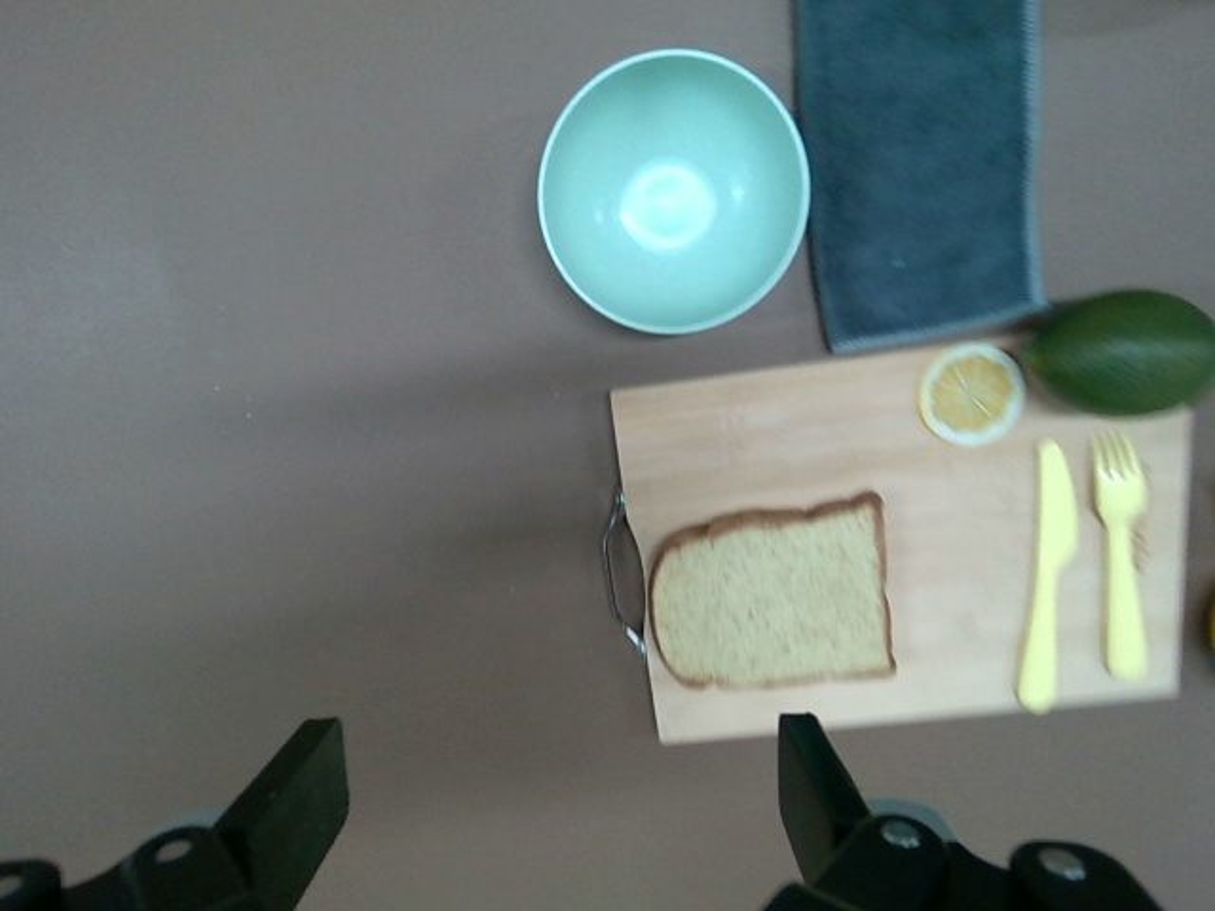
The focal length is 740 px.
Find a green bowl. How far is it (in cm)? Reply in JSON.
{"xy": [672, 194], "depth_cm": 39.9}
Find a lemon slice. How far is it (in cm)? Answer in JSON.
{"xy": [972, 390], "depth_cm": 41.7}
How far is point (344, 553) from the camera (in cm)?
47.3
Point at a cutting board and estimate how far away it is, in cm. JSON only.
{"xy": [807, 435], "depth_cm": 43.2}
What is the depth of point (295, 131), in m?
0.41
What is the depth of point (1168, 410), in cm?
36.9
